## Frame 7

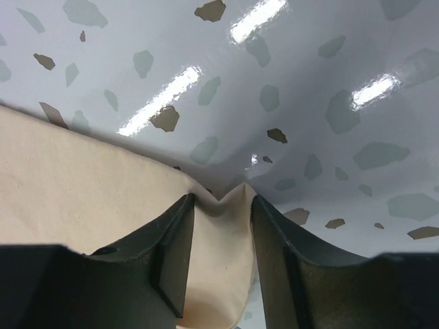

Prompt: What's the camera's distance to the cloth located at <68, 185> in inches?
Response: 7.7 inches

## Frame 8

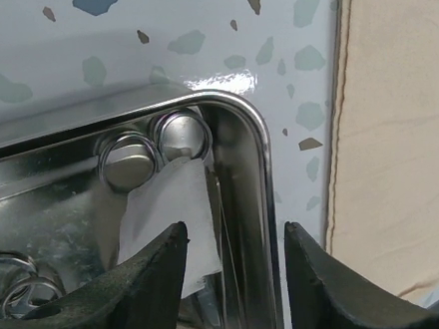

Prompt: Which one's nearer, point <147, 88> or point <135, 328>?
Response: Point <135, 328>

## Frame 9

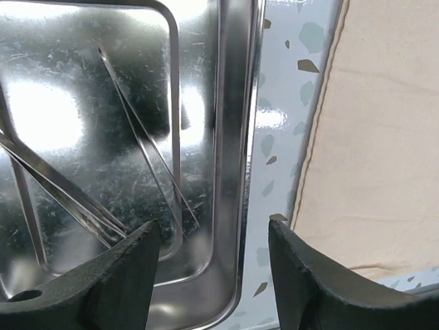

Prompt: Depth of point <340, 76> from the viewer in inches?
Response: 8.6 inches

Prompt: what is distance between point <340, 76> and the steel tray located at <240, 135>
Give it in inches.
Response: 3.6 inches

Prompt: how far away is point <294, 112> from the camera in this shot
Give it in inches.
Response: 8.9 inches

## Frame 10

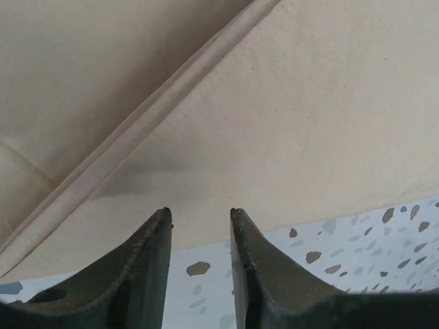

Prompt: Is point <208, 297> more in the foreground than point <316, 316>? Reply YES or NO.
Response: NO

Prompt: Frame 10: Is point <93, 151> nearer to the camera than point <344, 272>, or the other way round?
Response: Point <93, 151>

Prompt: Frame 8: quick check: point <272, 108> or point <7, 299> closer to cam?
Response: Point <7, 299>

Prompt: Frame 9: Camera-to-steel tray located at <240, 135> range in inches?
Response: 7.1 inches

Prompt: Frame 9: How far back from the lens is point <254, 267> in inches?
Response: 10.9 inches

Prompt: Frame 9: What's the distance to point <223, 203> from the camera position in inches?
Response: 9.1 inches

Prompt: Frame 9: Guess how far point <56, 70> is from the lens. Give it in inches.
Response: 6.7 inches

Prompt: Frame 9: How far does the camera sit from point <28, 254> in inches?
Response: 8.2 inches

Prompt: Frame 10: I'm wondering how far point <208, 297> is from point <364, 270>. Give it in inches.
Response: 7.4 inches

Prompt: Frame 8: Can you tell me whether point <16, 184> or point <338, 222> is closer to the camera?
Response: Point <16, 184>

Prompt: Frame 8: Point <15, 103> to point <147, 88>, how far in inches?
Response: 1.9 inches

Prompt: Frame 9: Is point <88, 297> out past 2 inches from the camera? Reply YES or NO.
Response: YES

